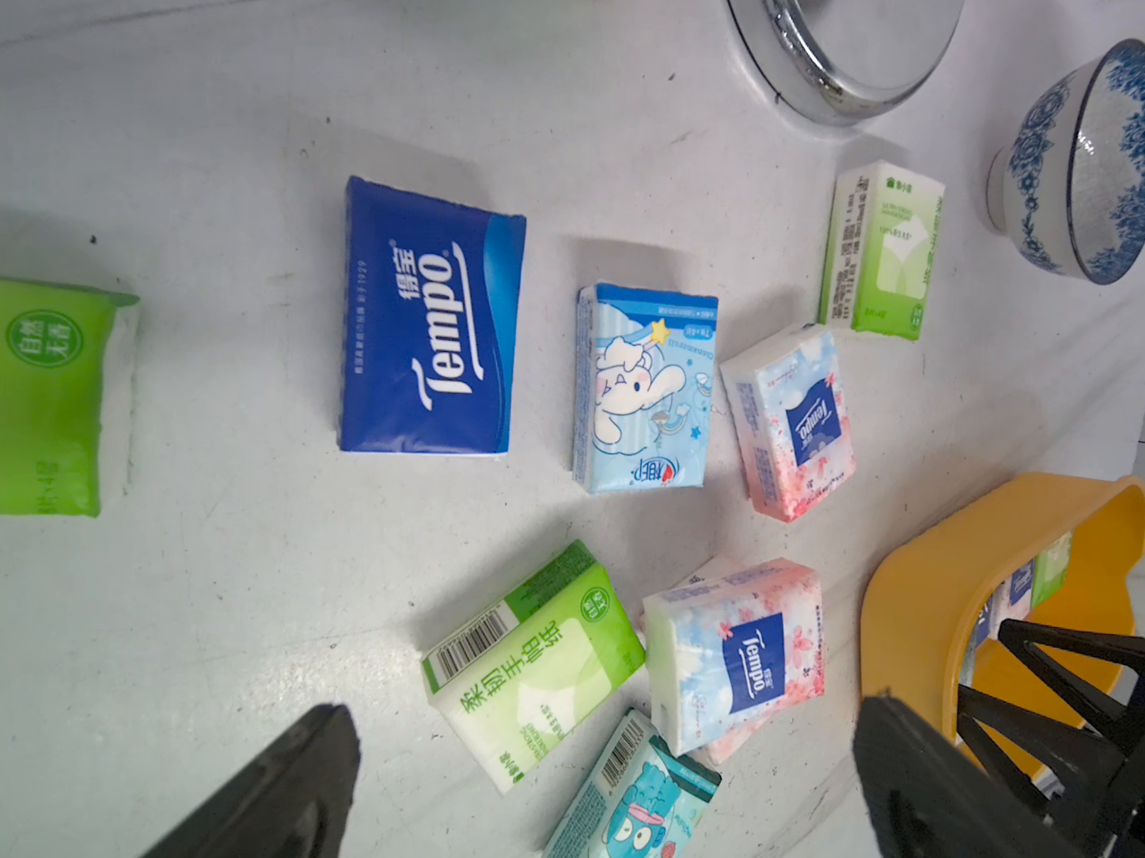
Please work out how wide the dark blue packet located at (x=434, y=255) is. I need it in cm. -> I'd put it at 5.0 centimetres.
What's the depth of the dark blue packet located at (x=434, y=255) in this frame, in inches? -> The depth is 6.2 inches.
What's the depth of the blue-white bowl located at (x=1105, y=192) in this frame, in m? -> The depth is 0.329 metres.
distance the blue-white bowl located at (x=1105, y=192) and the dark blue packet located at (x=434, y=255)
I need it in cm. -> 41.2 centimetres
